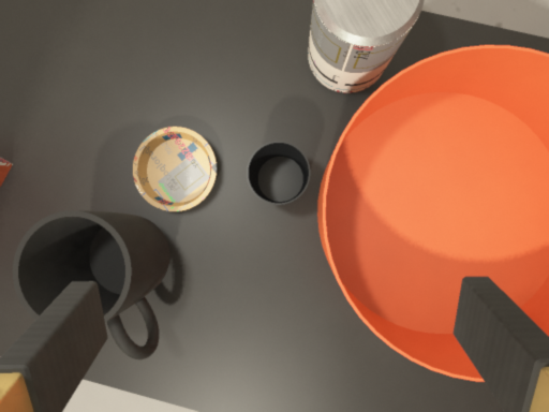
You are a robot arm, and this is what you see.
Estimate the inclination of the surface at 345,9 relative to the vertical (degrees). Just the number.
90
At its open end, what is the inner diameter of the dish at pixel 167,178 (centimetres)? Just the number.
6.9
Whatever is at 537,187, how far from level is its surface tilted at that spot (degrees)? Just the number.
0
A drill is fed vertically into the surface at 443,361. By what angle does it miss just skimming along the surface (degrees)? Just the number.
1
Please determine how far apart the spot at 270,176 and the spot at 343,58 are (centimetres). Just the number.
12.6
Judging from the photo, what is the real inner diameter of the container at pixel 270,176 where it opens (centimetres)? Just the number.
4.8
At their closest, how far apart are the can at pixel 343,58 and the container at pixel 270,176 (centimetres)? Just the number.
7.0
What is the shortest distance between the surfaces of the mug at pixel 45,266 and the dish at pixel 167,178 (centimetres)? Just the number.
1.5
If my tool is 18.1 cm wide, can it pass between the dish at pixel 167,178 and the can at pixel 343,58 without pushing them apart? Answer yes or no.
No.
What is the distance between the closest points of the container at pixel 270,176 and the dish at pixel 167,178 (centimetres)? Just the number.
3.4
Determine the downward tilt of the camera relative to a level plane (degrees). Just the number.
87
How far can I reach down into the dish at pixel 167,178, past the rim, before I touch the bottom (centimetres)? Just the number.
1.3
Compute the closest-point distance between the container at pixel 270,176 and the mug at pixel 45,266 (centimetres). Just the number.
9.5
